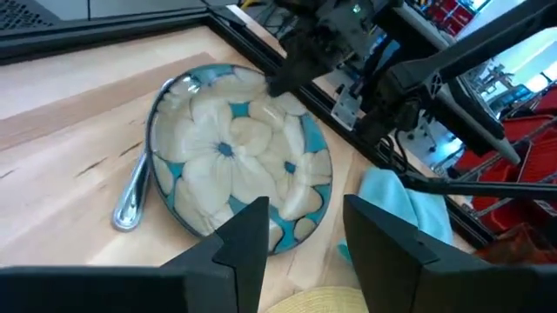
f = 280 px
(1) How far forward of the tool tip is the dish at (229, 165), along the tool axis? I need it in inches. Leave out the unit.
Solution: 7.6
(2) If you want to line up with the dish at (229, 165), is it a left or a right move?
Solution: left
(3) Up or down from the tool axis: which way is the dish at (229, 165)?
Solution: down
